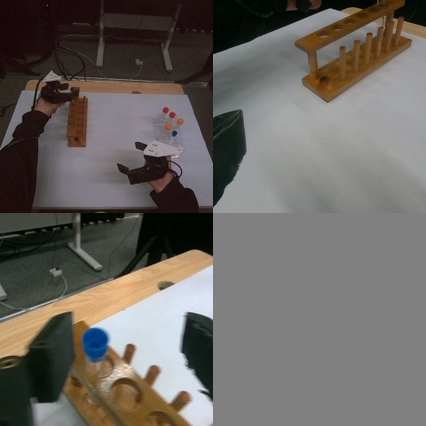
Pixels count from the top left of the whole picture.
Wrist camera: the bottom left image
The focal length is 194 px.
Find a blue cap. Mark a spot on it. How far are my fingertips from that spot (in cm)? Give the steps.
Where the fingertips would meet: at (127, 332), depth ≈ 11.4 cm
Blue cap: at (95, 346), depth ≈ 11.8 cm
Ahead = object depth − fingertip depth = 11.8 − 11.4 = 0.4 cm
Right of the fingertips ≈ -1.9 cm
Down from the fingertips ≈ 0.9 cm
Total distance = √(ahead² + right² + down²) = √(0.4² + (-1.9)² + 0.9²) = 2.1 cm
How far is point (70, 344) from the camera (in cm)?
9.5
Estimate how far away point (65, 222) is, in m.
1.564
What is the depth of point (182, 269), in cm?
48.4
